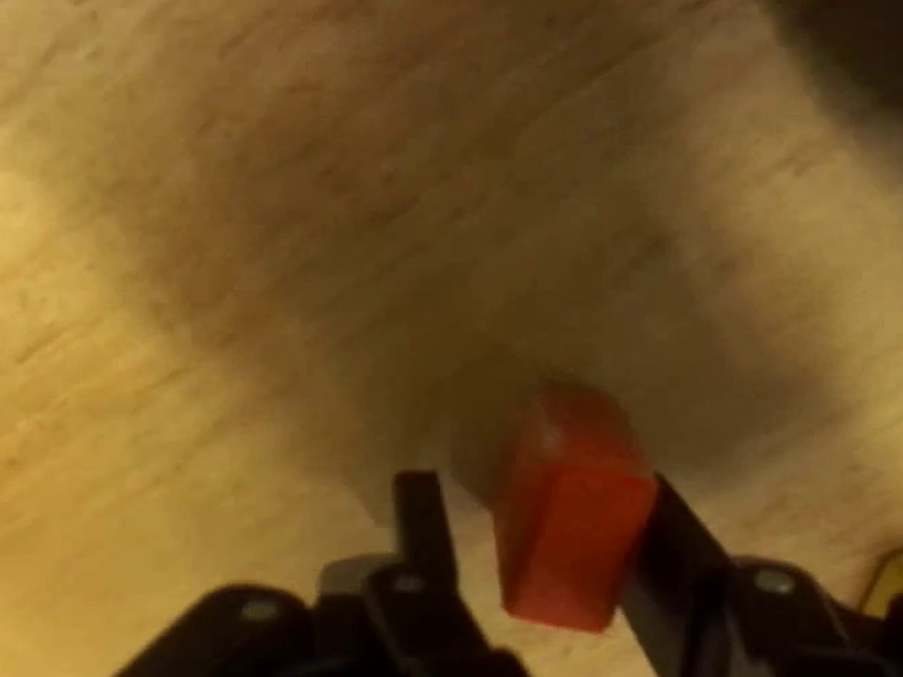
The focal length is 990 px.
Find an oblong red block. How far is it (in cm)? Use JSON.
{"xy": [574, 547], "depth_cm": 15.1}
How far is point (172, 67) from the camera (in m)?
0.147
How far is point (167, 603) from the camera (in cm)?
18.7
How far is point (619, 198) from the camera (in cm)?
15.8
